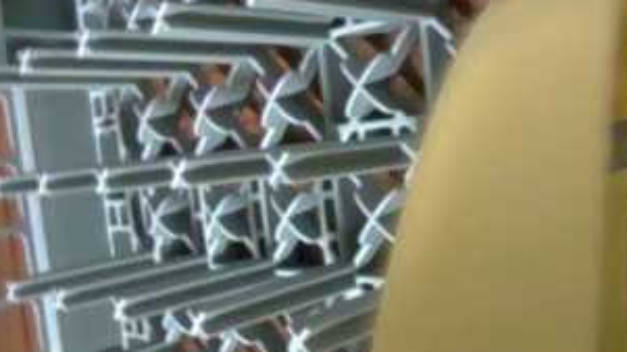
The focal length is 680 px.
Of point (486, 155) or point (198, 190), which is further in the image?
point (198, 190)

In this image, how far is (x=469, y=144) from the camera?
0.073 metres

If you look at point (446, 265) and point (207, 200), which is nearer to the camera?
point (446, 265)

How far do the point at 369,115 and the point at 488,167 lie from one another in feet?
0.685

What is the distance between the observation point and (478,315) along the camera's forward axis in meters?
0.065

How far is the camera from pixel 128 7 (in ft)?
1.278

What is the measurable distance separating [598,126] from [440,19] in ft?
0.620

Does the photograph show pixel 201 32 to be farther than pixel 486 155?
Yes

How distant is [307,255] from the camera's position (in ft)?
1.047

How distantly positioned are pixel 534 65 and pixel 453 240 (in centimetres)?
2.2

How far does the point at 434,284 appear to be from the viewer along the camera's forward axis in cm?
6.8

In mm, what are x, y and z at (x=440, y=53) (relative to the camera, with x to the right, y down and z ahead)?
(48, -46, 248)

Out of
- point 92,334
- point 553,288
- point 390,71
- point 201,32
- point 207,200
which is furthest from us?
point 92,334

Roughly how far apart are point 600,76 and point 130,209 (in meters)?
0.379

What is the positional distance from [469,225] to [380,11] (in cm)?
17.4

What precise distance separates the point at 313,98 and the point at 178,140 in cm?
10.0

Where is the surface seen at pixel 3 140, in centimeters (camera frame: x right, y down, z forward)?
(-17.2, -2.0, 41.6)

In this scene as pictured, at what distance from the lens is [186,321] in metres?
0.386

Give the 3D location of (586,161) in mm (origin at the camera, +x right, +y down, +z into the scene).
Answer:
(28, -2, 66)

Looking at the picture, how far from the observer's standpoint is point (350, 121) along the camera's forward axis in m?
0.282

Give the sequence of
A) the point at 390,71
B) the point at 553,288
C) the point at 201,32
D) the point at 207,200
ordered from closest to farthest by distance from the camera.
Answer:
1. the point at 553,288
2. the point at 201,32
3. the point at 390,71
4. the point at 207,200

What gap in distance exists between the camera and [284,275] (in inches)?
12.70

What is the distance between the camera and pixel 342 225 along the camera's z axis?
0.295m
